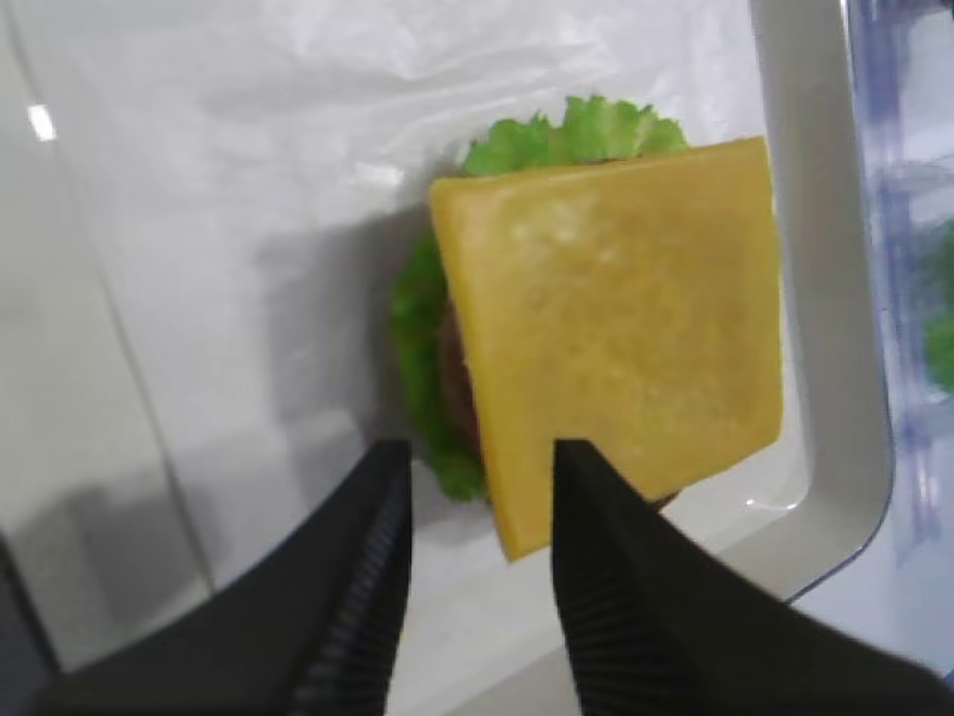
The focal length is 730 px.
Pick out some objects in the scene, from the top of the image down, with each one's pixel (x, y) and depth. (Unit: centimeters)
- green lettuce: [595, 129], 18.4 cm
- white tray: [215, 214], 16.7 cm
- yellow cheese slice: [631, 308], 16.9 cm
- brown burger patty: [456, 387], 16.1 cm

